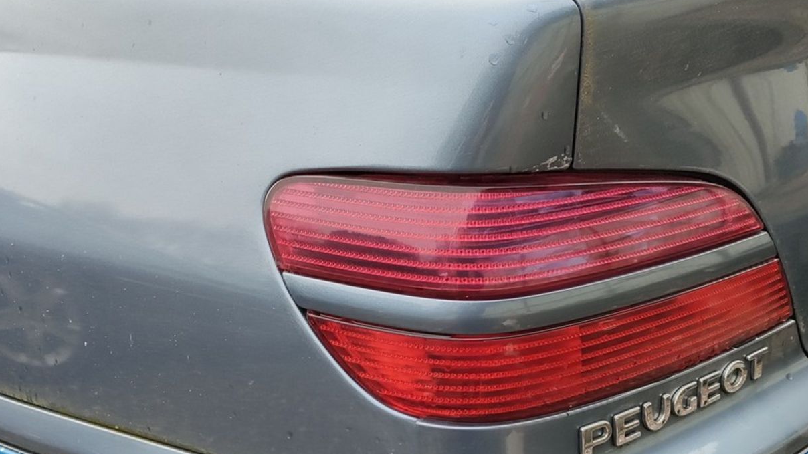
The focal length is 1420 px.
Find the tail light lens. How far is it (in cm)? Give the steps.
Location: (492, 229)
Edge pixels: (269, 233), (758, 225)
Apparent span = sqrt((758 - 269)^2 + (233 - 225)^2) = 489 px
Real span ≈ 42.4 cm
Depth = focal length * real span / apparent span = 1420 * 42.4 / 489 = 123.1 cm
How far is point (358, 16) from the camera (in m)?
1.240
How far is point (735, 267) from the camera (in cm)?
134.9
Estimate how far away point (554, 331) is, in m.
1.234
